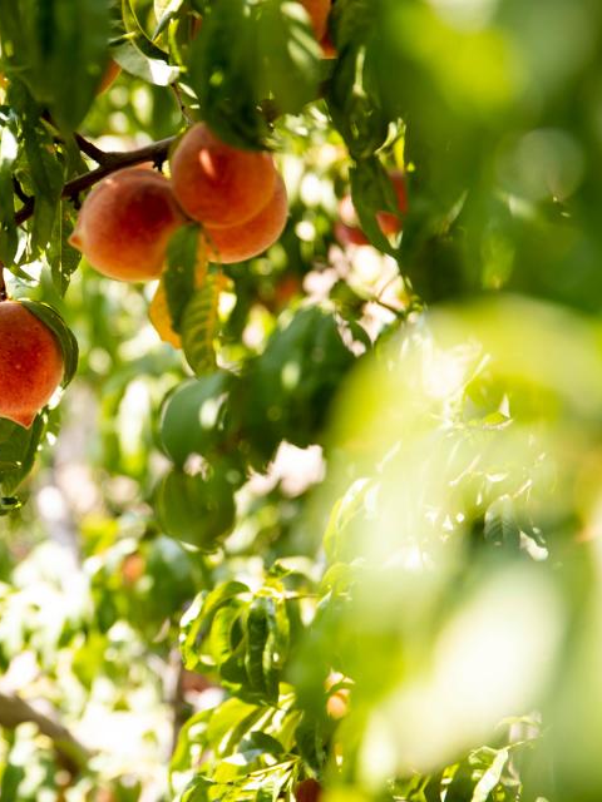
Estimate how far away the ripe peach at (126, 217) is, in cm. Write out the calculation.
Opposite edges: (130, 168), (130, 283)
Physical size: about 6.7 cm
Apparent size = 283 - 168 = 115 px
Focal length: about 3480 px
Distance from the camera = focal length * physical size / apparent size = 3480 * 6.7 / 115 = 202.7 cm
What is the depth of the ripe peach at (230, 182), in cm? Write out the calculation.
Opposite edges: (171, 157), (270, 202)
Physical size: about 6.2 cm
Apparent size = sqrt((270 - 171)^2 + (202 - 157)^2) = 109 px
Distance from the camera = focal length * physical size / apparent size = 3480 * 6.2 / 109 = 197.9 cm
